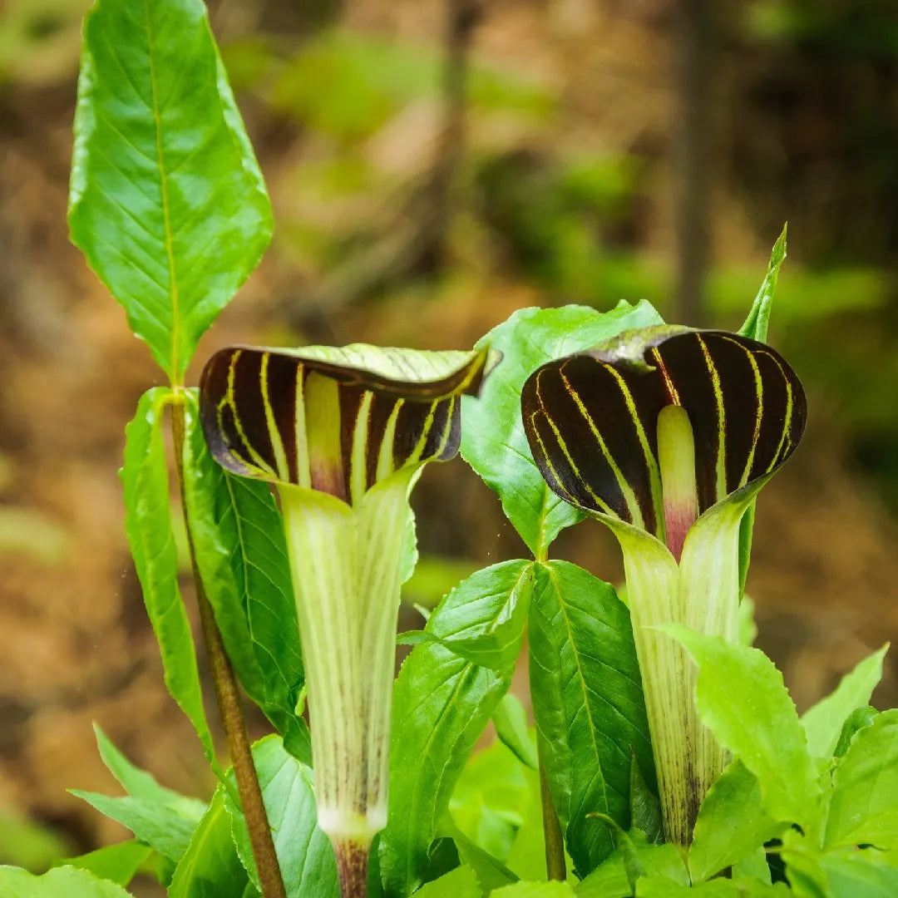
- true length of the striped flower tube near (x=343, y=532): 9.3 cm.
